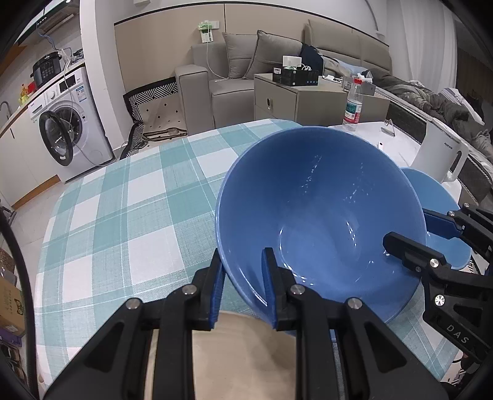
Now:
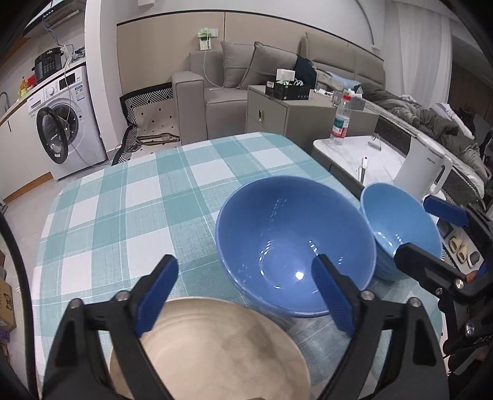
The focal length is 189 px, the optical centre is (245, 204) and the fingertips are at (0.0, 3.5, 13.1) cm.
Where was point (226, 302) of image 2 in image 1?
[234, 314]
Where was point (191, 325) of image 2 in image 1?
[200, 339]
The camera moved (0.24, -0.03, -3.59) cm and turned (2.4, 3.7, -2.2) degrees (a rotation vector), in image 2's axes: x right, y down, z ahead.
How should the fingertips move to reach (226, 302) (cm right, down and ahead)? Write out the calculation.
Same point in image 1: (234, 314)
Lens distortion: too large to triangulate
Depth by eye ~ 16.5 cm
Right of the camera ~ -1.8 cm
Down from the camera ~ 9.5 cm
From the fingertips = (right, down, depth) - fingertips = (-1.8, 9.5, 16.5) - (0.0, 3.5, 13.1) = (-1.8, 6.0, 3.4) cm
Between the fingers? no
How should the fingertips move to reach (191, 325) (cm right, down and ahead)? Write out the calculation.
Same point in image 1: (200, 339)
Lens distortion: too large to triangulate
Depth by eye ~ 16.7 cm
Right of the camera ~ -5.8 cm
Down from the camera ~ 12.9 cm
From the fingertips = (right, down, depth) - fingertips = (-5.8, 12.9, 16.7) - (0.0, 3.5, 13.1) = (-5.8, 9.4, 3.6) cm
Between the fingers? no
